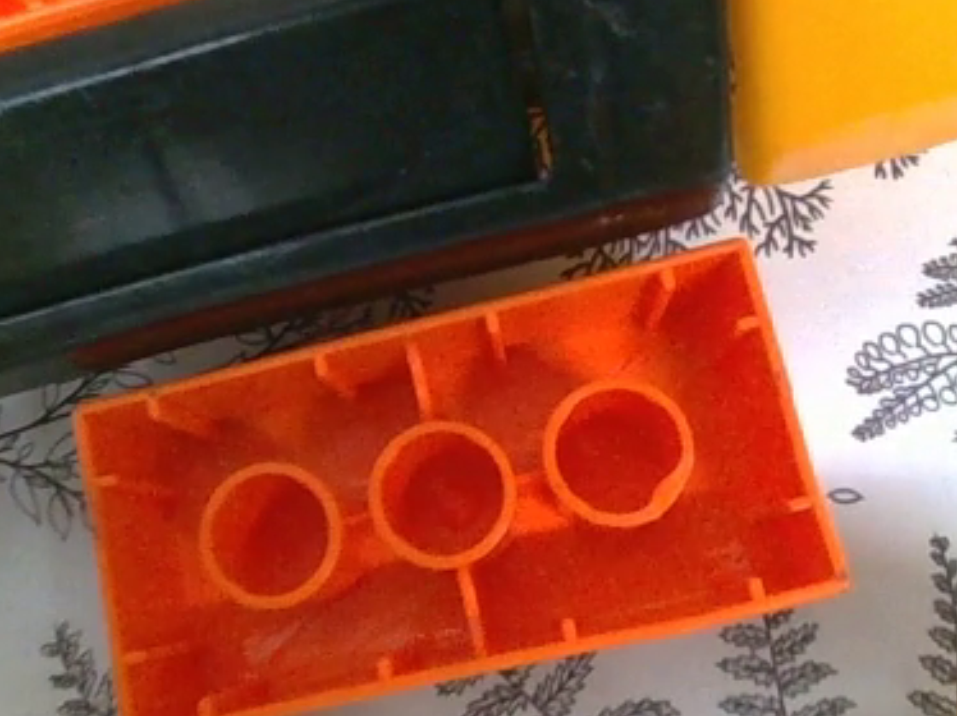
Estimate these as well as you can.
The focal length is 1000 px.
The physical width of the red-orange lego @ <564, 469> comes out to 31 mm.
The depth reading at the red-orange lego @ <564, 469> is 96 mm.
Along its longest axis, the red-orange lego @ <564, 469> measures 62 mm.
